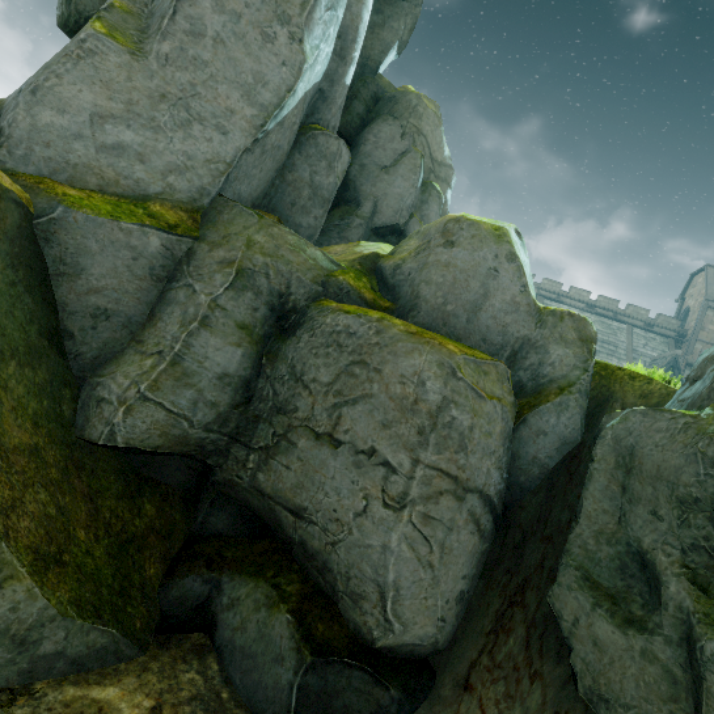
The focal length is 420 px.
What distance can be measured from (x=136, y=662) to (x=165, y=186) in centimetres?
784

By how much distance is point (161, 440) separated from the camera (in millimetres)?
6502

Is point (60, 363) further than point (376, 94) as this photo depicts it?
No

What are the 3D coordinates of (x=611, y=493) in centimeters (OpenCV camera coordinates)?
(355, 189, 578)

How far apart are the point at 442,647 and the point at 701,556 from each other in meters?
3.87

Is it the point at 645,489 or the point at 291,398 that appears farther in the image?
the point at 291,398

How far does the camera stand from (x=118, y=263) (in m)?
7.09

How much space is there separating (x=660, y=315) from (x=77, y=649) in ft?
171

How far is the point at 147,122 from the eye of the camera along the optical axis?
794 cm

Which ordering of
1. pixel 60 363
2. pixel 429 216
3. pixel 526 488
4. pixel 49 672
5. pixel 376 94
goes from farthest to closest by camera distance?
pixel 376 94
pixel 429 216
pixel 526 488
pixel 60 363
pixel 49 672

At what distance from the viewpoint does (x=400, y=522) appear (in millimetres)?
6028

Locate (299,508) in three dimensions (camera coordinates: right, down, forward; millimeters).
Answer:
(-911, 2431, 6835)

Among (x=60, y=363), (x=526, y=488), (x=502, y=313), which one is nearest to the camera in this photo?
(x=60, y=363)

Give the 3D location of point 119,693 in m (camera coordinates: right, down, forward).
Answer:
(-2.97, 4.22, 5.50)

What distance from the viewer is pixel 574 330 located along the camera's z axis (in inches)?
317

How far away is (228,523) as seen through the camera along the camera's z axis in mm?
7816

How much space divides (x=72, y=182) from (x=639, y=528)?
1034cm

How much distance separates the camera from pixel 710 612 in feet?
14.1

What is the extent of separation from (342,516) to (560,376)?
15.3 ft

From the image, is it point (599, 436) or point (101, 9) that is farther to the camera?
point (101, 9)

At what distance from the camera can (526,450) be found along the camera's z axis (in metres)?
7.32

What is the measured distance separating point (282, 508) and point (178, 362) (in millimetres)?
2912

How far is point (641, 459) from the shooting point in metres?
5.49
